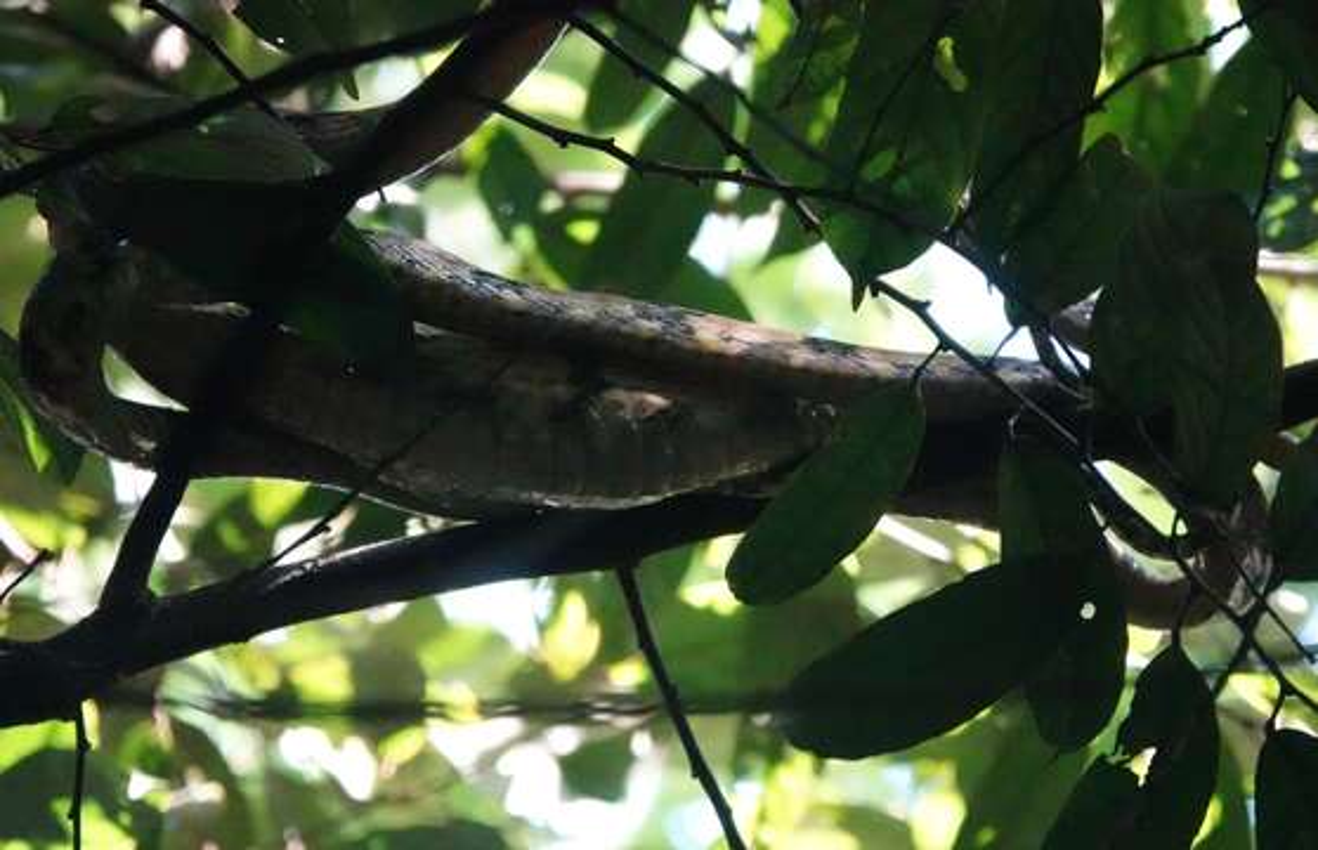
**Length of the dark green leaf at (1193, 336)?**
9.5 cm

**What would the green leaf at (239, 223) measure tip to tip?**
12.3 cm

**Would a 3 cm slot accommodate the green leaf at (239, 223) widthwise?**
Nope

**For this image, determine the depth of the green leaf at (239, 223).**
79.3 cm

**need distance the green leaf at (239, 223) to the dark green leaf at (1193, 336)**
28.7 cm

**Across, is the dark green leaf at (1193, 336) bigger than 10 cm?**
Nope

